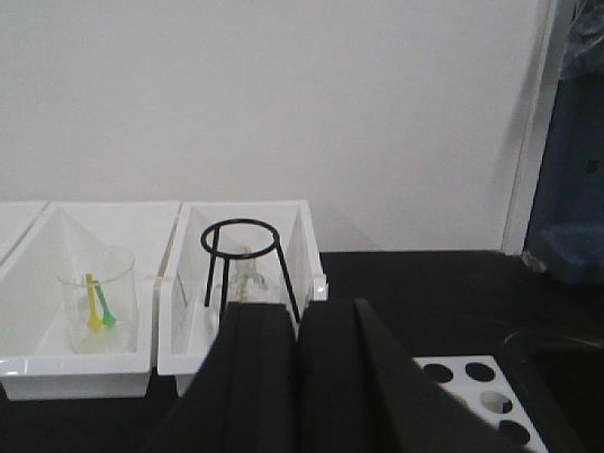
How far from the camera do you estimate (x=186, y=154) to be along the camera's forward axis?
0.721 metres

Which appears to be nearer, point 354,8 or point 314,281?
point 314,281

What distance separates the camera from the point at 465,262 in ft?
2.558

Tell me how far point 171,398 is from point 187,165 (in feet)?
0.992

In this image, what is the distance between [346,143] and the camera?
2.377ft

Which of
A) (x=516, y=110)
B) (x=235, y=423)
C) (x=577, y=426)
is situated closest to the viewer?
(x=235, y=423)

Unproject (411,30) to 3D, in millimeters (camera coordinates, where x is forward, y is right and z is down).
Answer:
(660, 130, -234)

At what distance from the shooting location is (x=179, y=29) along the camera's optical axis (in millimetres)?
647

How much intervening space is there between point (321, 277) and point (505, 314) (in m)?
0.266

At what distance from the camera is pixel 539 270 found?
29.55 inches

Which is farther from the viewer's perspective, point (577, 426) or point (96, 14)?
point (96, 14)

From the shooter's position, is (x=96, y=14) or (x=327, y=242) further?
(x=327, y=242)

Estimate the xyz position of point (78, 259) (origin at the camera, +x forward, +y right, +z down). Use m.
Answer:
(0.681, -0.270, 0.039)

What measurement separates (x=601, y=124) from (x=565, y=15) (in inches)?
5.62

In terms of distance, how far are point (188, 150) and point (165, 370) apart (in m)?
0.311

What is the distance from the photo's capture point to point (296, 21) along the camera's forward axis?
0.649 metres

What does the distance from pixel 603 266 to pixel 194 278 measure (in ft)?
1.606

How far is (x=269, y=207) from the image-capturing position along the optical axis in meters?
0.686

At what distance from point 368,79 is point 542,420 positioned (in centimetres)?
41.6

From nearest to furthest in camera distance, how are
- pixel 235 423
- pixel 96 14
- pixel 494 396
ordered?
pixel 235 423
pixel 494 396
pixel 96 14

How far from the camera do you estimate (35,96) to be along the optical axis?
676 mm

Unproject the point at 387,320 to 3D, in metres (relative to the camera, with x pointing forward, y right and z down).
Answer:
(0.665, 0.100, 0.110)

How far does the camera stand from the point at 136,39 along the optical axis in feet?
2.134
